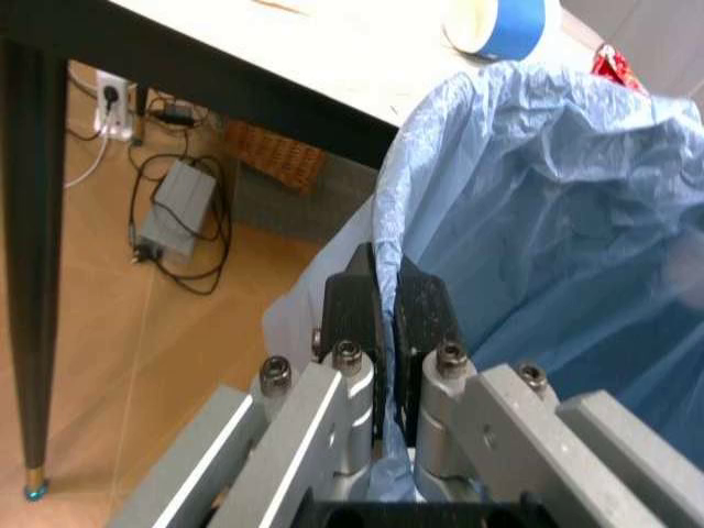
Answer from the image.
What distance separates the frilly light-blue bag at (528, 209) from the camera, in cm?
Roughly 19.7 cm

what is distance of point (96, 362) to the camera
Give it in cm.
Roughly 80.9 cm

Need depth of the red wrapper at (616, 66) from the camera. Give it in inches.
Roughly 24.1 in

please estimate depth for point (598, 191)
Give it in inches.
Roughly 7.4 in

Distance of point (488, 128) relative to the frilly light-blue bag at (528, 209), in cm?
Roughly 5.5 cm

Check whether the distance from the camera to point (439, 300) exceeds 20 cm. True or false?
False

